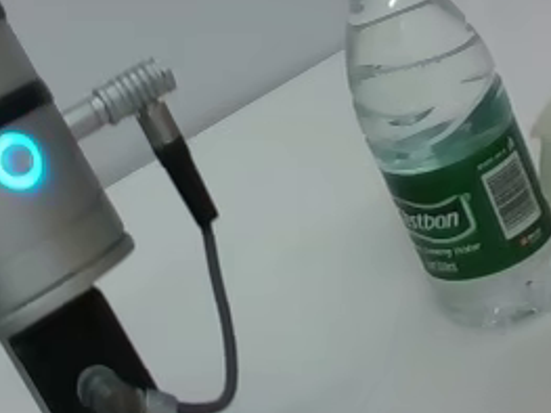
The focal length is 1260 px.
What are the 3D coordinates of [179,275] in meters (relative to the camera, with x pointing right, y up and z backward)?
(-0.056, -0.040, -0.736)

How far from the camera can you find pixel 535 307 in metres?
0.541

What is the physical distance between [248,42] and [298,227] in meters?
0.268

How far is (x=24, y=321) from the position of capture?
0.320 metres

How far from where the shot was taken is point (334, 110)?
34.29 inches

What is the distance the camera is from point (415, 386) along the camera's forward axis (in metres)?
0.537

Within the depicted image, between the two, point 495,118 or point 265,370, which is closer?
point 495,118

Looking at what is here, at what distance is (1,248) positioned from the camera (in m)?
0.317

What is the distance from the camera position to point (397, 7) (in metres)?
0.498

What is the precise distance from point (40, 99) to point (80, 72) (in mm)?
589

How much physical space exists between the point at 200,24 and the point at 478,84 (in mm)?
458

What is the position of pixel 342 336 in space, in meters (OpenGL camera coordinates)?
(0.031, -0.061, -0.598)

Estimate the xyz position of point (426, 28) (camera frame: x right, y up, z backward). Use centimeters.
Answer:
(5.9, 7.0, -50.0)

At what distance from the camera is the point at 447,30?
503 millimetres

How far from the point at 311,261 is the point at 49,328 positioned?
14.00 inches

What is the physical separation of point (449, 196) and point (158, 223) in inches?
13.50

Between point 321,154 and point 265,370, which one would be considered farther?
point 321,154

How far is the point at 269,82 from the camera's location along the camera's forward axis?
97.0 cm

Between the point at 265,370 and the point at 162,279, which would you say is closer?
the point at 265,370

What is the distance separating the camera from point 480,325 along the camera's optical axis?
552mm

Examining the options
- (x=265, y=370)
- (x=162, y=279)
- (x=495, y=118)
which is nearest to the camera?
(x=495, y=118)

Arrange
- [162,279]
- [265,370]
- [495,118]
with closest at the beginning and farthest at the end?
[495,118] < [265,370] < [162,279]
